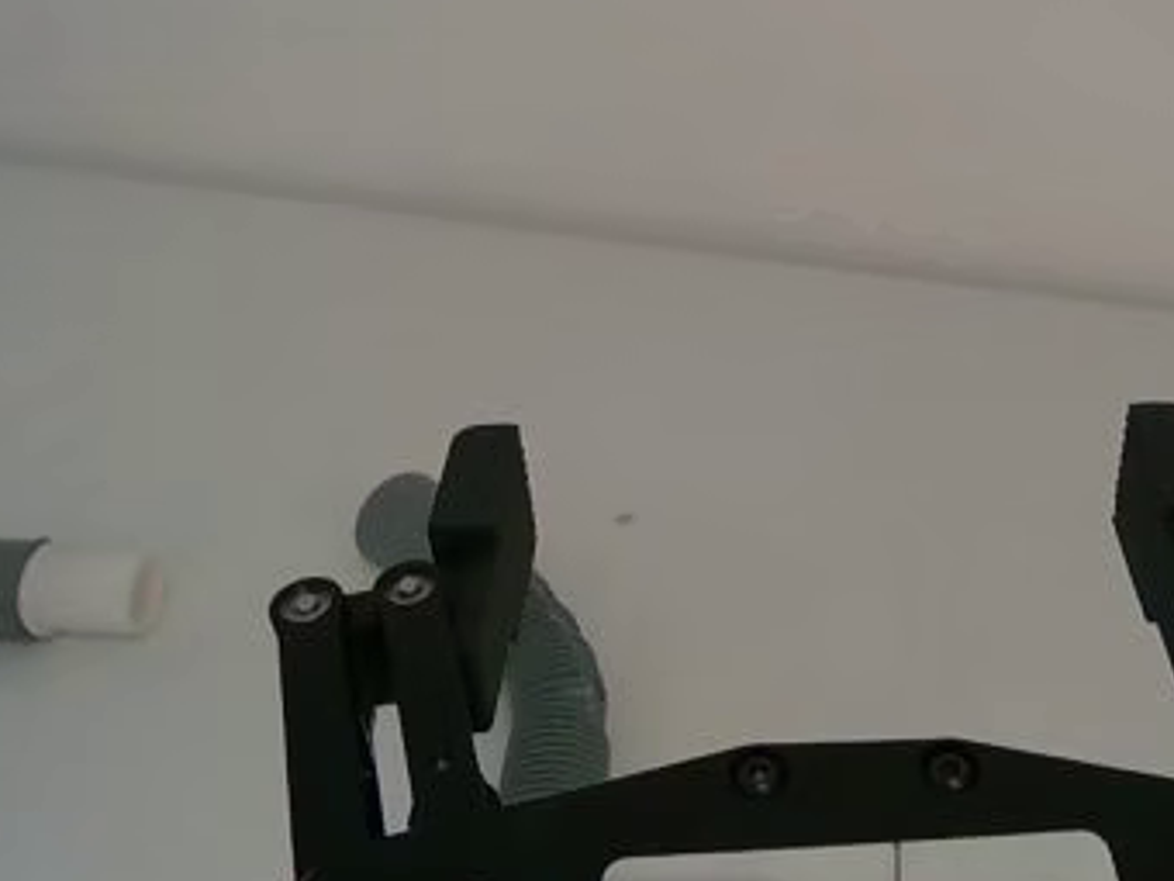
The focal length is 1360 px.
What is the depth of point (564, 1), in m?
0.471
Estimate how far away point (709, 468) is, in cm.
42.0
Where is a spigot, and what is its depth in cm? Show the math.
Position in the image: (94, 595)
Edges: (18, 589), (164, 589)
Span in pixels = 164 - 18 = 146 px
Real span ≈ 3.5 cm
Depth = focal length · real span / span in pixels = 1360 · 3.5 / 146 = 32.6 cm
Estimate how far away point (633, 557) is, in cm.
38.6
